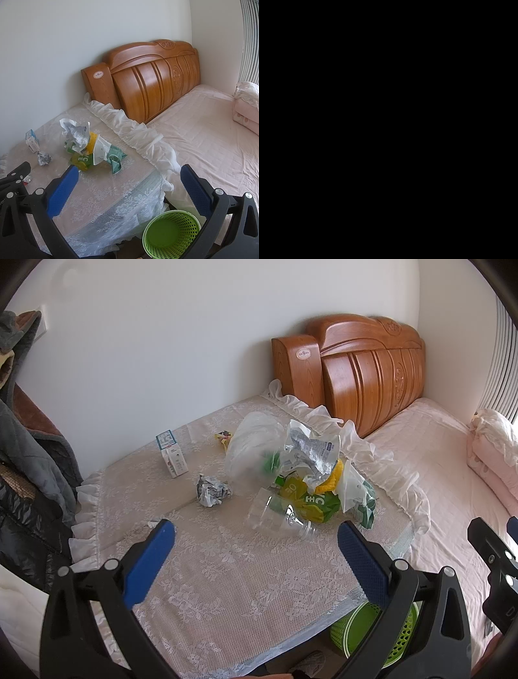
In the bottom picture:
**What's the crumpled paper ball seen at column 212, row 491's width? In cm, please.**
6.2

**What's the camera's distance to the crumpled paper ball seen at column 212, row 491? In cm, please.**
33.5

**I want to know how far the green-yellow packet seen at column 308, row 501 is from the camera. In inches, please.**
11.8

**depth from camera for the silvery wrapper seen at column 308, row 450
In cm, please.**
29.2

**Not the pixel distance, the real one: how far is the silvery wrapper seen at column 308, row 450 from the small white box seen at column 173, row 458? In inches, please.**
10.6

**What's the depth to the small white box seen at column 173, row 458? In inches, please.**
15.4

